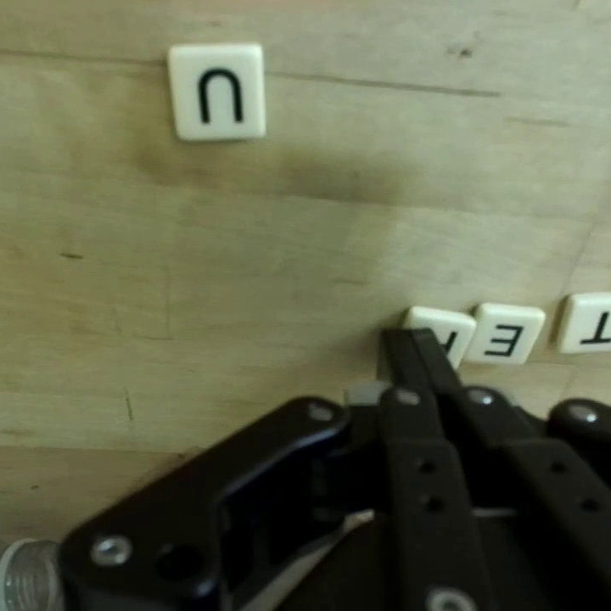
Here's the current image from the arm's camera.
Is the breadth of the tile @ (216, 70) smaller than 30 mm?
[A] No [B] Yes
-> [B]
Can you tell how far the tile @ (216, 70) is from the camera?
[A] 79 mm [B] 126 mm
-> [B]
